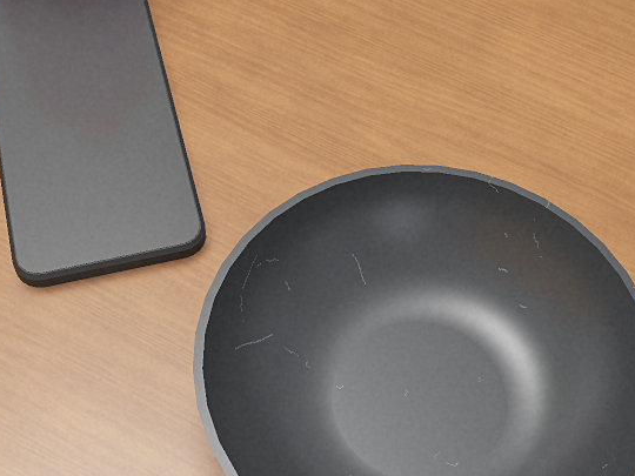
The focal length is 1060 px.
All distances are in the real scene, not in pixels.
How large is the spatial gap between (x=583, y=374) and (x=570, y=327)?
1.7 centimetres

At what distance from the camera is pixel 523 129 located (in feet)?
1.407

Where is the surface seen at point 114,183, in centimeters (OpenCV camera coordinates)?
(-7.5, -2.0, 39.9)

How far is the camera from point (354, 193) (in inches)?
14.55

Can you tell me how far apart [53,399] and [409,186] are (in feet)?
0.465

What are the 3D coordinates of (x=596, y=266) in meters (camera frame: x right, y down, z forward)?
(0.094, 0.009, 0.355)

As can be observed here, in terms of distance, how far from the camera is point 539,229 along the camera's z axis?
1.204 feet

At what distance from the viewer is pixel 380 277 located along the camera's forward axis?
1.245 ft

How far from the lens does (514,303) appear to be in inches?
14.70

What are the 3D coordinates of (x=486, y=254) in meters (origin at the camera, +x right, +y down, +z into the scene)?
(0.060, 0.006, 0.377)

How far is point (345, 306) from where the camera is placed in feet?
1.232

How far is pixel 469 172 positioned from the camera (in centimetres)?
36.9

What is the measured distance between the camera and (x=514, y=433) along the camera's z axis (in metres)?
0.352

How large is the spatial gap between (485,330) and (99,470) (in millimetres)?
140

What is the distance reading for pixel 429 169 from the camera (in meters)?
0.370
